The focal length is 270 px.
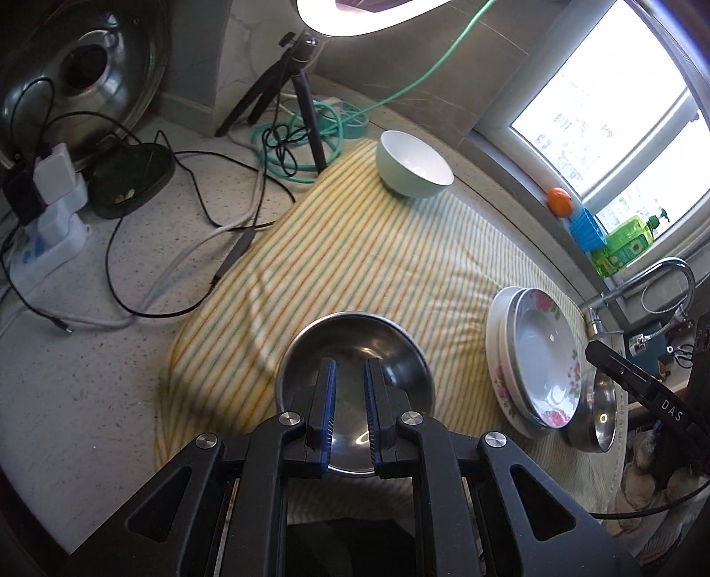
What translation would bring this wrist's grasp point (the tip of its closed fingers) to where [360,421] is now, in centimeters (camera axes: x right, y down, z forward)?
(0.8, 5.7, 5.3)

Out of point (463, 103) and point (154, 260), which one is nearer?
point (154, 260)

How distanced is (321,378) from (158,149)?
382mm

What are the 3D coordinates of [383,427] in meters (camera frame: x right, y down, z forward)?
(0.010, 0.040, 0.075)

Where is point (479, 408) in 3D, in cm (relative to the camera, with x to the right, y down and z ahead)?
(14.0, 12.3, 25.4)

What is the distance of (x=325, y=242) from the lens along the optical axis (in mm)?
276

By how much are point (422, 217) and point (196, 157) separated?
0.33 metres

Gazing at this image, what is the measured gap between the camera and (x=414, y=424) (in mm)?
75

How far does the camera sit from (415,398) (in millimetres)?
186

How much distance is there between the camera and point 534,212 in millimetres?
499

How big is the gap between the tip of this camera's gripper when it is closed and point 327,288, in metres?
0.13

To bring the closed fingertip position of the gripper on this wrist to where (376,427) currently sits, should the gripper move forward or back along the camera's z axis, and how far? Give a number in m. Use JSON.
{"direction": "back", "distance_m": 0.055}

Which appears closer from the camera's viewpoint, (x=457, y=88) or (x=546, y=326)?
(x=546, y=326)

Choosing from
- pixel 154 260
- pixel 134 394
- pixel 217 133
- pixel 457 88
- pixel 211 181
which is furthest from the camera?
pixel 457 88

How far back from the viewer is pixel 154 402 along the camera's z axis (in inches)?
6.97

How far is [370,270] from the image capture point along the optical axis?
0.28 meters

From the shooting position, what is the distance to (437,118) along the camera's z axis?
1.479 feet

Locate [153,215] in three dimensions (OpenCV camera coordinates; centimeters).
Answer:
(-22.7, -9.1, 24.7)

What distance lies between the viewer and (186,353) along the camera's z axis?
0.596 ft

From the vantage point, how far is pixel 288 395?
0.16 m

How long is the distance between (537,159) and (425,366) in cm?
63.8

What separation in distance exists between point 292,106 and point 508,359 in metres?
0.54

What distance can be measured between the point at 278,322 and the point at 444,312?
0.587 ft

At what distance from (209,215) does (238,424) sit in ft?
0.74

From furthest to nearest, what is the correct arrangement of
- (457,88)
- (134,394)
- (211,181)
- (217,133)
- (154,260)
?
(457,88)
(217,133)
(211,181)
(154,260)
(134,394)

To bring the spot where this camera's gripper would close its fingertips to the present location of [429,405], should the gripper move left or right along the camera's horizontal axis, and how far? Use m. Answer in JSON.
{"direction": "right", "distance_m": 0.057}

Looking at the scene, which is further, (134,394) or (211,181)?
(211,181)
